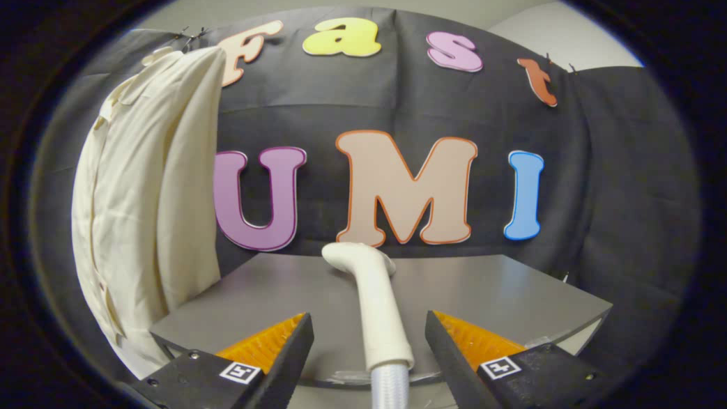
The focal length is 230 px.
Operator: Estimate depth: the grey table at (493,292). Roughly is fine. Tell me briefly.
Robot: The depth of the grey table at (493,292) is 0.26m.
Operator: I need to know: is point (423,378) over 0.06m from the camera? Reply YES or NO.
Robot: YES.
Operator: What is the distance between the camera and the white garment steamer at (374,298)? Roughly is fine. Tell me briefly.
Robot: Measured from the camera, the white garment steamer at (374,298) is 0.19m away.
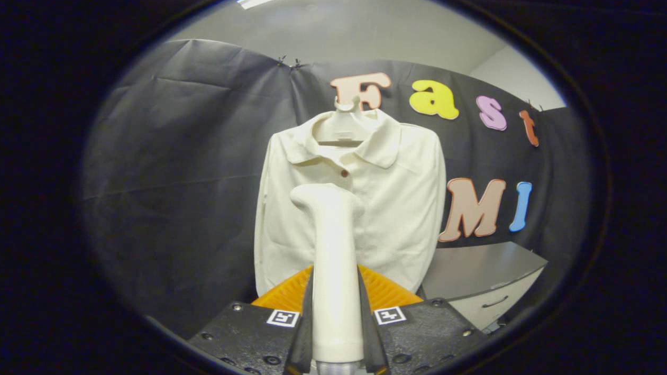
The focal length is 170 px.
Operator: Estimate depth: the shirt at (398,209). Roughly is fine. Tell me briefly.
Robot: The depth of the shirt at (398,209) is 0.30m.
Operator: I need to know: is point (426,238) over 0.1m from the camera? Reply YES or NO.
Robot: YES.
Operator: What is the distance between the camera and point (249,283)? Roughly is fine. Tell me briefly.
Robot: Measured from the camera, point (249,283) is 0.46m away.
